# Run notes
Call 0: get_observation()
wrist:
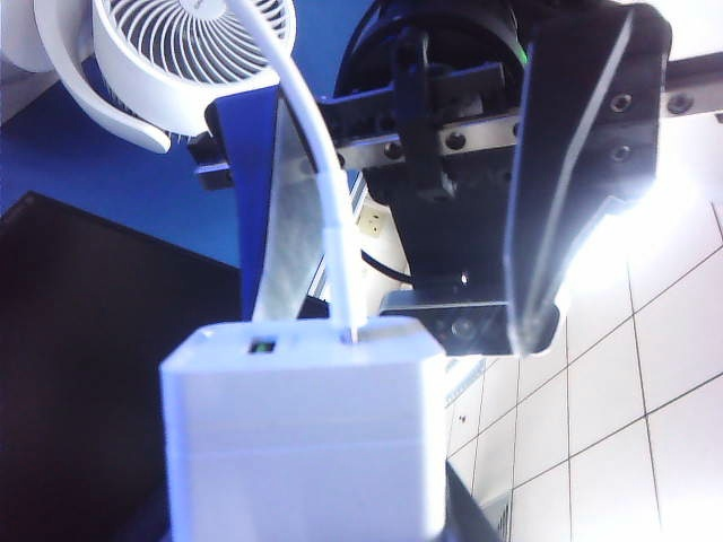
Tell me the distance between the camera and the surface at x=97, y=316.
15.0 inches

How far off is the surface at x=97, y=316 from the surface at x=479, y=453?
141.3 inches

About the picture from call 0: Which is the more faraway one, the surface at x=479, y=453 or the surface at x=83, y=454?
the surface at x=479, y=453

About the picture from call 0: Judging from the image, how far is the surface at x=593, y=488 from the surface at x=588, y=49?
111.2 inches

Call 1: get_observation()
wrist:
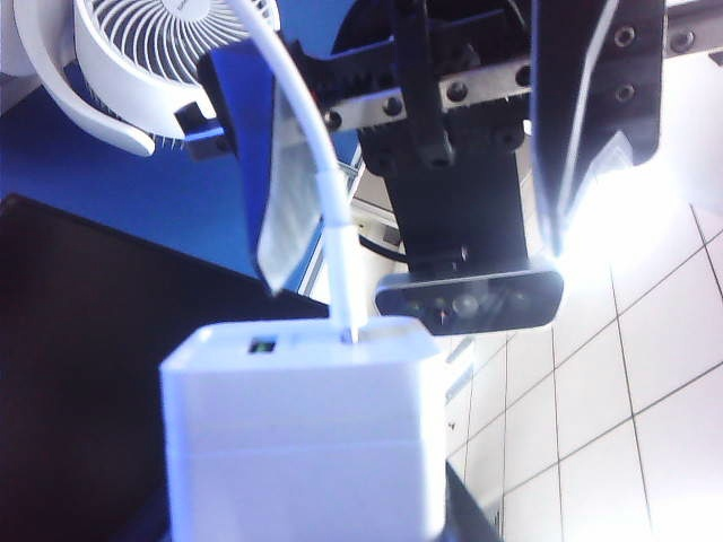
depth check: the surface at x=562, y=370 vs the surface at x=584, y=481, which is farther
the surface at x=562, y=370

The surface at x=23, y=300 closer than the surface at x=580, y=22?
no

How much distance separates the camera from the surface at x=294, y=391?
3.1 inches

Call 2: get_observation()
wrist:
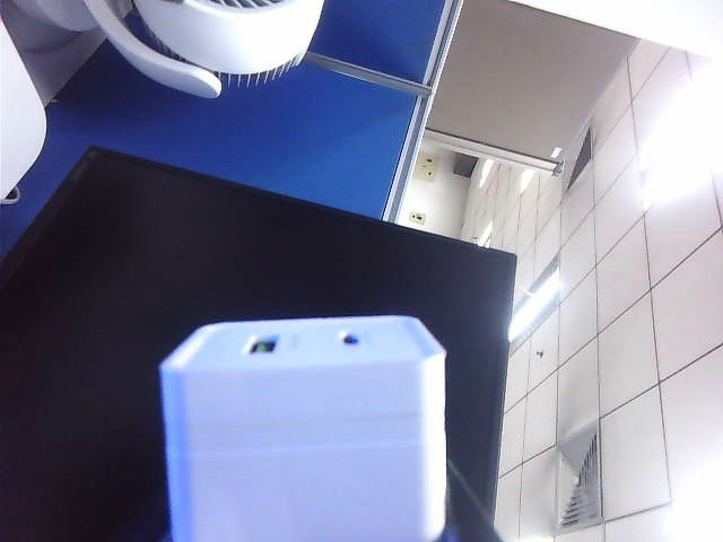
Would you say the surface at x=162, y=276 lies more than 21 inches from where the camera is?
no

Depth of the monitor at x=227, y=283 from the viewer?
14.4 inches

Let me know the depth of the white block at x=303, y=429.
3.4 inches

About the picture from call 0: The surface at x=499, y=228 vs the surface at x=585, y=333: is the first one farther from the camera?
no

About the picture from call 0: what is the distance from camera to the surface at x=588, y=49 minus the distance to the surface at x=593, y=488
-93.6 inches

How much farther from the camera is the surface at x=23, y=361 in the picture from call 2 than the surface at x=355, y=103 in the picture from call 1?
6.3 inches

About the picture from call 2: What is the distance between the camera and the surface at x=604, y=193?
154.4 inches

